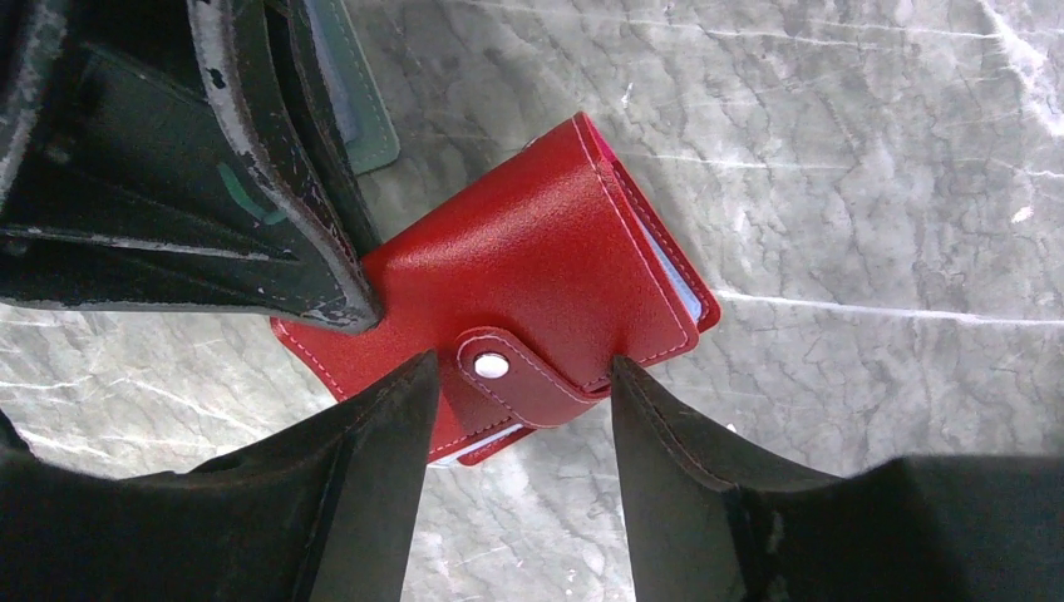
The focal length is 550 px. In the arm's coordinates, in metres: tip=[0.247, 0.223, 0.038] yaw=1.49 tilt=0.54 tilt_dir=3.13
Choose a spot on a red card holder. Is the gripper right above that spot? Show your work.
Red card holder: pixel (537, 279)
Spot straight below the gripper: (520, 366)
Offset right in the image ≈ 0.005 m
Offset up in the image ≈ 0.025 m
Image right, in the arm's axes = (cos(yaw), sin(yaw)) = (cos(1.49), sin(1.49)) = (0.081, 0.997)
Image up, in the arm's axes = (-sin(yaw), cos(yaw)) = (-0.997, 0.081)
Move = offset right * image right + offset up * image up = 0.005 * (0.081, 0.997) + 0.025 * (-0.997, 0.081) = (-0.025, 0.007) m
Target = tip + move = (0.247, 0.223) + (-0.025, 0.007) = (0.222, 0.230) m
Length of the move = sqrt((-0.025)^2 + 0.007^2) = 0.026 m
Lined up (within 0.02 m)? 0.026 >= 0.02, so no
